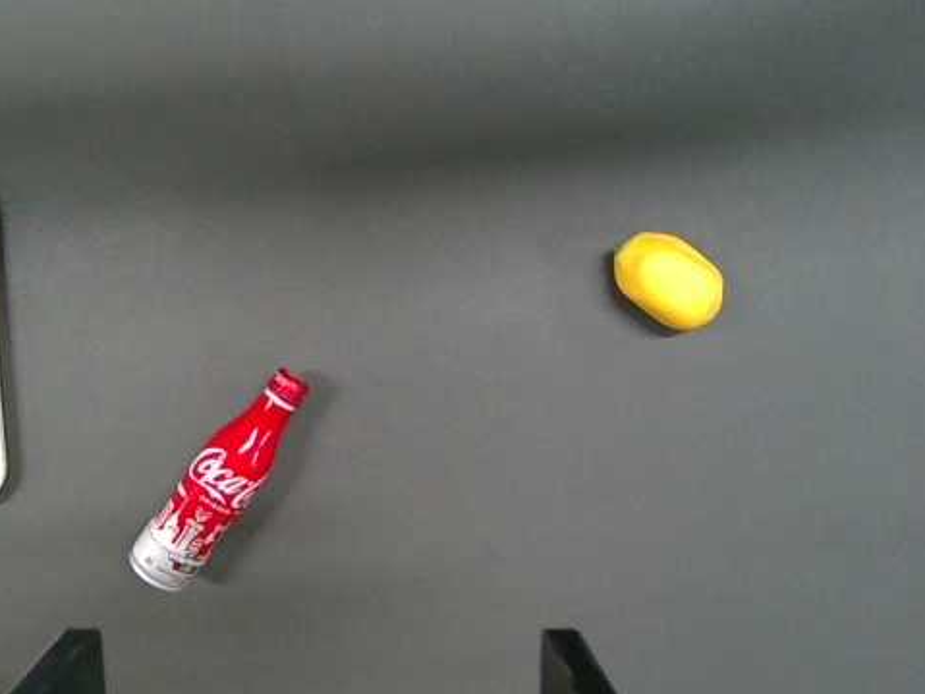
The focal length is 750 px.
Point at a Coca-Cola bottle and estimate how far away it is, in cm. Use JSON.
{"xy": [219, 484], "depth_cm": 54.6}
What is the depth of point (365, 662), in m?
0.603
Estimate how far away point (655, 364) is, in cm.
56.3
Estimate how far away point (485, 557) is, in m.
0.587
